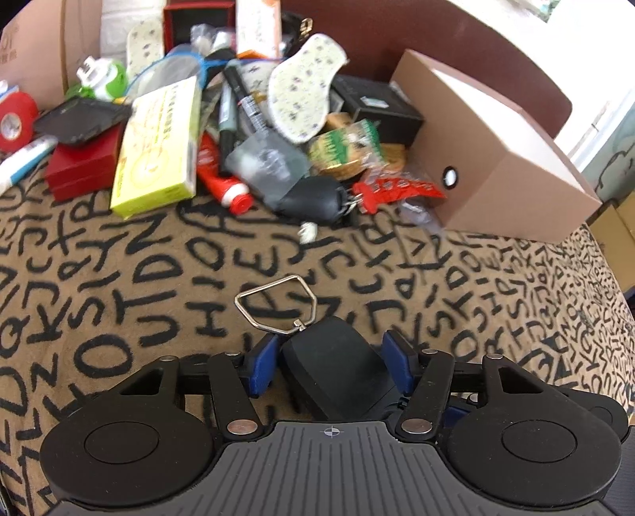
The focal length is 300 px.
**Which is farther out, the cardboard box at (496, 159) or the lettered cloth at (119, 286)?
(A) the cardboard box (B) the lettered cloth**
A

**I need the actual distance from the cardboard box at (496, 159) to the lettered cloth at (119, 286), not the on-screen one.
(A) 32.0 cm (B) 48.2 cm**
A

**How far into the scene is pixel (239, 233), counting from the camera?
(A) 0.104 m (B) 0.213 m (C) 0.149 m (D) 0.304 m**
B

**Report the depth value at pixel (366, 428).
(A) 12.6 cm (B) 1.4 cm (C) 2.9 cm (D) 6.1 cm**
D

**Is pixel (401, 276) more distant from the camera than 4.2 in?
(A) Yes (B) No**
A

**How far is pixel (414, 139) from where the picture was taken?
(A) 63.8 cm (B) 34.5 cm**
B

